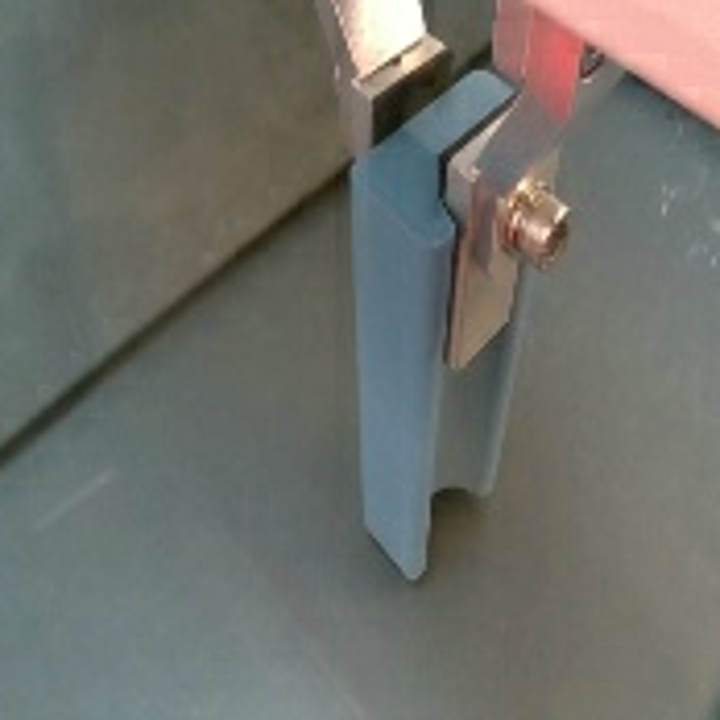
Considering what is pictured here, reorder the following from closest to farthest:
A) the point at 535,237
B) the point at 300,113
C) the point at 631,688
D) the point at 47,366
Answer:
the point at 535,237 < the point at 631,688 < the point at 47,366 < the point at 300,113

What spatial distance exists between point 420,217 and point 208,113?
0.161m

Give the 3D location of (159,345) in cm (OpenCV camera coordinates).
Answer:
(-7.7, -0.4, 25.3)

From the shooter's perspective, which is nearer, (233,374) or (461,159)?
(461,159)

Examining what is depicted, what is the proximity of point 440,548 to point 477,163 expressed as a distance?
0.112 meters

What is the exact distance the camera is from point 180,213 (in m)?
0.254

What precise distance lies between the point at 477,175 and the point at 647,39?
5.0cm

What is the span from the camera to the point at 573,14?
0.072m

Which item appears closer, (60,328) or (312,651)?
(312,651)

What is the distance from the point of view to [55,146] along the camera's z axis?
23.4cm

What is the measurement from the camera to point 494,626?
19.0cm

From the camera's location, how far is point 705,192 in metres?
0.275

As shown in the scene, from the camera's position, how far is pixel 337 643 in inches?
7.53

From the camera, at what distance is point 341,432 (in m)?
0.228

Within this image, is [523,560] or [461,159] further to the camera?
[523,560]

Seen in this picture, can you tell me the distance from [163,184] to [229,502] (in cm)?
9.6

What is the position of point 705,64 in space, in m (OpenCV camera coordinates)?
(0.034, -0.022, 0.064)

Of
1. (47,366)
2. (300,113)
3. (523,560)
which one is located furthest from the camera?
(300,113)

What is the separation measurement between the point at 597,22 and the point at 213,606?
0.171 m

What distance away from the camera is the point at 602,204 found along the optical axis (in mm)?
275

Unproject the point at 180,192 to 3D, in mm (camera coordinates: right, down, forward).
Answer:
(-68, -48, 254)

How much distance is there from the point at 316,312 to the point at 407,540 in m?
0.093

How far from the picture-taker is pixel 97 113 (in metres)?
0.240
